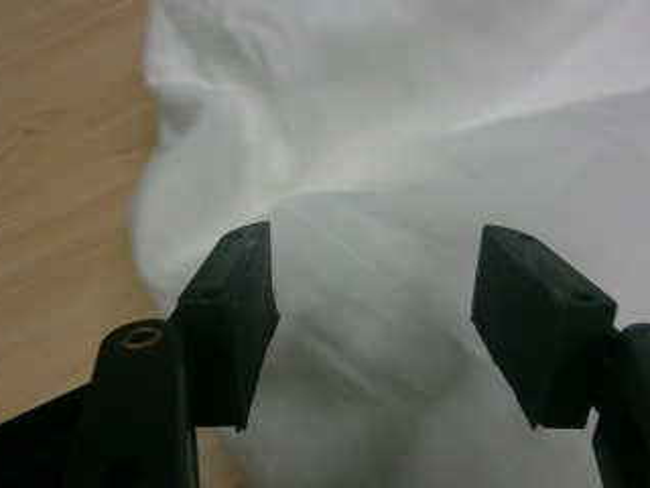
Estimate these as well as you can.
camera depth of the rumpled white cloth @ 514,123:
18.1 cm.
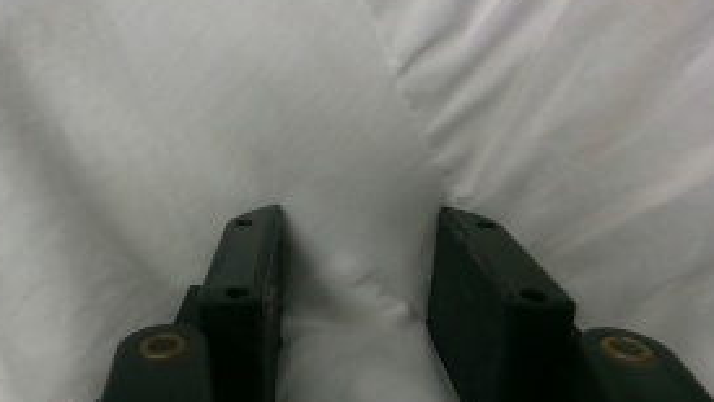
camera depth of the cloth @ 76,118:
13.4 cm.
